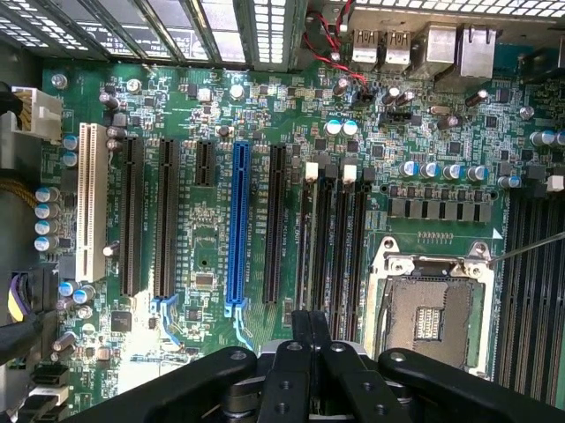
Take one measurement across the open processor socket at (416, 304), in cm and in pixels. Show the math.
Actual size ≈ 7.7 cm
Edge pixels: (366, 302), (491, 309)
Size in pixels = sqrt((491 - 366)^2 + (309 - 302)^2) = 125 px
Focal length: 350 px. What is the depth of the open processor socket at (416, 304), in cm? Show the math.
Depth = focal length * actual size / size in pixels = 350 * 7.7 / 125 = 21.6 cm
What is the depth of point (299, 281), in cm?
20.5
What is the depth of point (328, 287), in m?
0.205
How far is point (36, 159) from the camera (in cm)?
19.6
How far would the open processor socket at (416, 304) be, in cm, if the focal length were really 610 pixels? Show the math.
Depth = focal length * actual size / size in pixels = 610 * 7.7 / 125 = 37.6 cm
